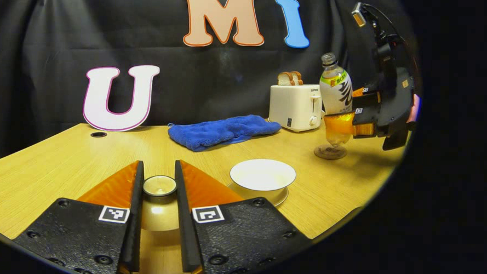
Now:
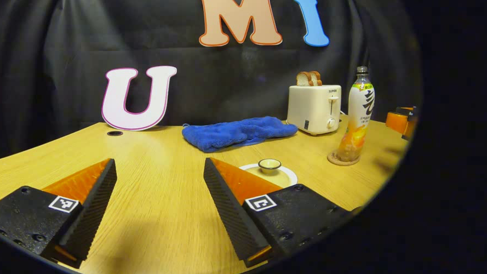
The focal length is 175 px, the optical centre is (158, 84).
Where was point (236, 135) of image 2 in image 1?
[224, 133]
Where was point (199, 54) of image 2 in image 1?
[182, 54]
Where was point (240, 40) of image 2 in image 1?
[223, 40]
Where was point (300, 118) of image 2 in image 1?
[282, 116]
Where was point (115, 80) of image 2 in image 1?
[97, 79]
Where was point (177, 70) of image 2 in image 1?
[160, 70]
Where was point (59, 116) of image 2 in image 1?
[39, 118]
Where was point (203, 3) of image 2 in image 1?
[188, 3]
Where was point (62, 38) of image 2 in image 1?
[43, 35]
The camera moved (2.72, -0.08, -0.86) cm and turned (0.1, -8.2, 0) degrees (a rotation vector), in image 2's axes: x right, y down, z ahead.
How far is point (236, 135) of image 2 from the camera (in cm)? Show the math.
Match in image 1: (224, 133)
Lens distortion: too large to triangulate
Depth by eye ≈ 37.9 cm
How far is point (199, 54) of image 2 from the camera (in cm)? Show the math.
Match in image 1: (182, 54)
Lens distortion: too large to triangulate
Depth by eye ≈ 62.9 cm
